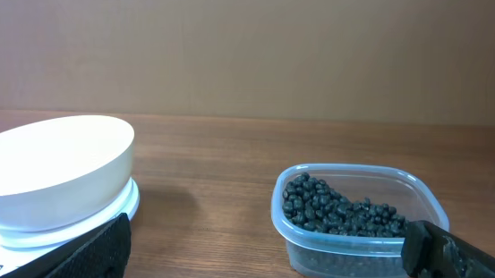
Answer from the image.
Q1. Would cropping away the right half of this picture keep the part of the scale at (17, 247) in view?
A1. yes

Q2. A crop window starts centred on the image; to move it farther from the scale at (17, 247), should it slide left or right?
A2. right

